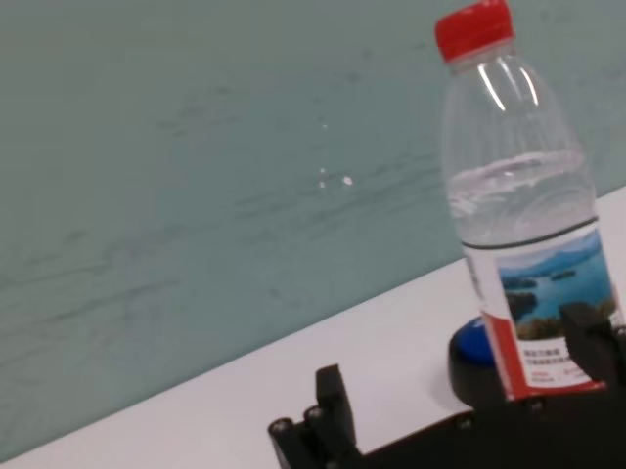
* **the surface at x=584, y=86 depth value (cm):** 65.6
* **the surface at x=310, y=221 depth from viewpoint (cm):** 57.1
* **extra camera distance the surface at x=608, y=178 compared to the surface at x=212, y=93 (cm):** 17.2
* **camera depth of the surface at x=73, y=66 (cm):** 47.8
* **true distance the surface at x=212, y=93 to the surface at x=608, y=178 (cm):** 46.7
